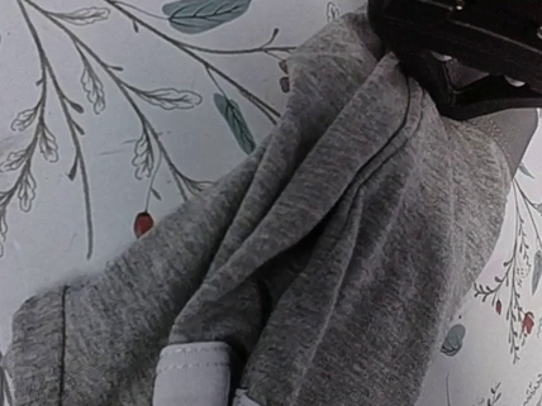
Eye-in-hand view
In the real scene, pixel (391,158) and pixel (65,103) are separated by 9.8 cm, point to point.
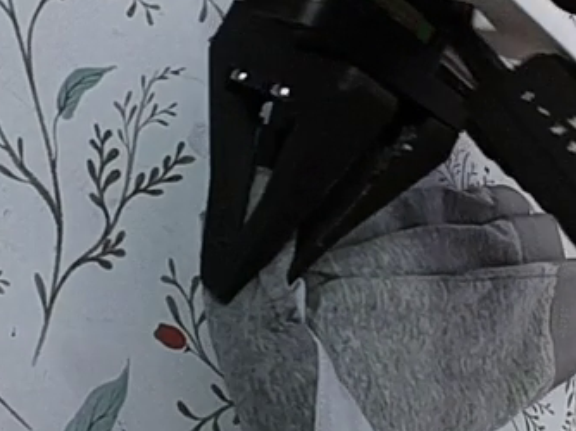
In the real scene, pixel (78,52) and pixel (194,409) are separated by 12.9 cm, point to point.
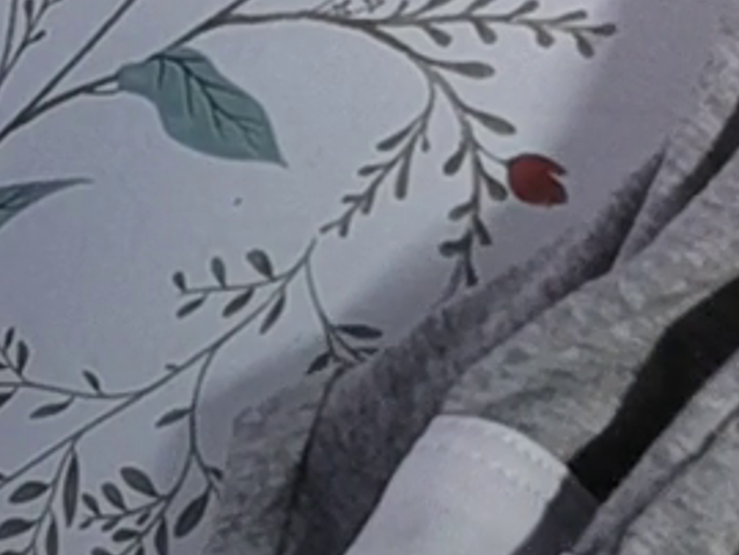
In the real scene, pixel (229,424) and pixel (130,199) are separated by 4.6 cm, point to point.
